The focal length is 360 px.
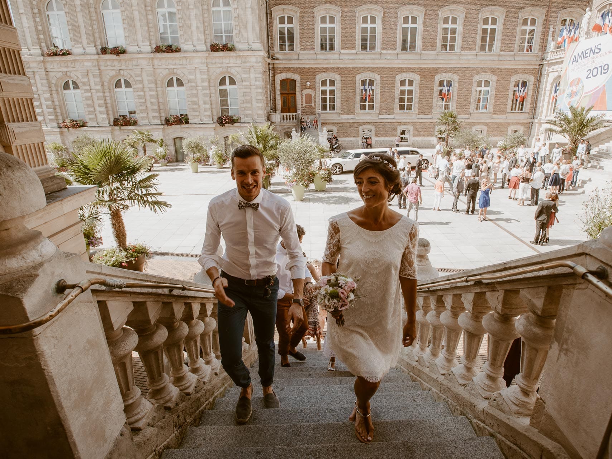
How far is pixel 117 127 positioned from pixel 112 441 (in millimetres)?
27841

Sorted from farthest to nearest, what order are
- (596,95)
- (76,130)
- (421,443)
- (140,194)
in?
(76,130)
(596,95)
(140,194)
(421,443)

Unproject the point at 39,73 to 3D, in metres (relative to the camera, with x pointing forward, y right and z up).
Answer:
(24.67, -17.60, 10.34)

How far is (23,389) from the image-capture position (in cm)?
135

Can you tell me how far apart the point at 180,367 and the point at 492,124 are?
3194 centimetres

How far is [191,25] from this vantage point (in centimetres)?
2370

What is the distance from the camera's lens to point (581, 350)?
4.58 ft

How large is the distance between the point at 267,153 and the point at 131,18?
16.8 m

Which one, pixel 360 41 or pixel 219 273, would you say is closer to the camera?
pixel 219 273

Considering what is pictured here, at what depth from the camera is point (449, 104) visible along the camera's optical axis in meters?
28.0

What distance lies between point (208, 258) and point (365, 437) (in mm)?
1587

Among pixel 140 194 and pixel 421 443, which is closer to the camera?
pixel 421 443

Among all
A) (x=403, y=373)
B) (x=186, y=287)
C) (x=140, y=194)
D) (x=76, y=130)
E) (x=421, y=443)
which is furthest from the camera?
(x=76, y=130)

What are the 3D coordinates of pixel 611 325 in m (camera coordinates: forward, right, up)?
(1.26, 1.11, -0.35)

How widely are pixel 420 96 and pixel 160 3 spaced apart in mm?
19418

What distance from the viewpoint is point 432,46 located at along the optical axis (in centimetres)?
2697

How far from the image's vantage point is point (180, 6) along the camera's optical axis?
23.4 metres

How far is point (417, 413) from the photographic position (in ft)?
8.24

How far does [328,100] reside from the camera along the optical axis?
2821 cm

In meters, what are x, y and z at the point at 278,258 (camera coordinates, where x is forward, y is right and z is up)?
(4.02, -0.30, -0.33)

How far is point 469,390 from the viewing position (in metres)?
2.35

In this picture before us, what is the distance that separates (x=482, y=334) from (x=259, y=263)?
1.64 metres

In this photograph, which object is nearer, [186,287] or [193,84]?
[186,287]
